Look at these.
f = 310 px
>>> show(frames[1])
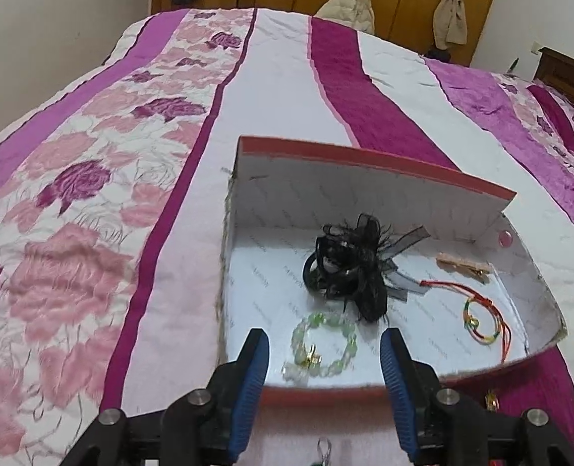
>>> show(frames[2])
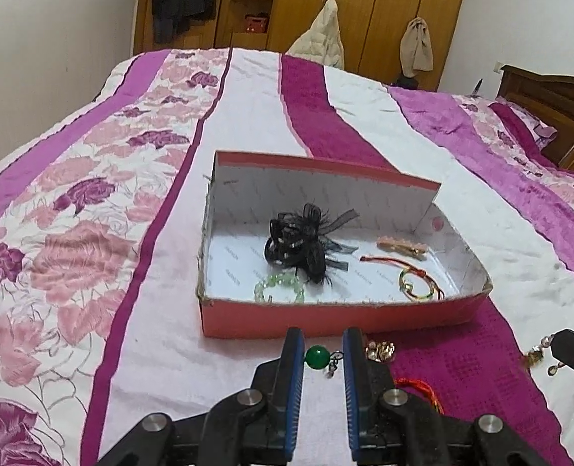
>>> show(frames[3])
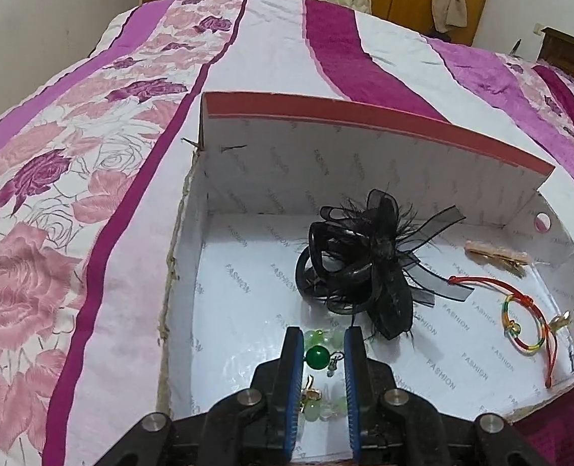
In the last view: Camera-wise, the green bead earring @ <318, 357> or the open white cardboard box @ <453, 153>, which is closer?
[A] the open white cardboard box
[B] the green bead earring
B
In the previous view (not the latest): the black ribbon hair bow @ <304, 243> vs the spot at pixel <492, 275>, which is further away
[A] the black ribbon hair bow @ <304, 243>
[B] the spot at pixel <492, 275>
B
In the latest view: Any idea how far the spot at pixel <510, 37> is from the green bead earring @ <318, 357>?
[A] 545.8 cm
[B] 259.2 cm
B
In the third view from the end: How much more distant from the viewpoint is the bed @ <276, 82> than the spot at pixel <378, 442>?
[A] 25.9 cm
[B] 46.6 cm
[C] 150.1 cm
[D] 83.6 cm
B
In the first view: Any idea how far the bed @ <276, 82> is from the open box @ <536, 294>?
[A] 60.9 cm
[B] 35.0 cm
A
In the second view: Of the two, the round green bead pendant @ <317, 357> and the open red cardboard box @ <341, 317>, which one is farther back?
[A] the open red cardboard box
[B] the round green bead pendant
A
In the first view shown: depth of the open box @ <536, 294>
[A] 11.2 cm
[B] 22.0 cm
B
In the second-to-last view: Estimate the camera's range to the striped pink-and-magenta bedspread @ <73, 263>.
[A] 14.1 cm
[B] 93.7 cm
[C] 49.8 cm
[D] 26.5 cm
D
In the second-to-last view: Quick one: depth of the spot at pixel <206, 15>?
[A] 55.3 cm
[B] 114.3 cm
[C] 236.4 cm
C
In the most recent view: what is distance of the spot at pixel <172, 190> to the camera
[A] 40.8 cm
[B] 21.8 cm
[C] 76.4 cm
B
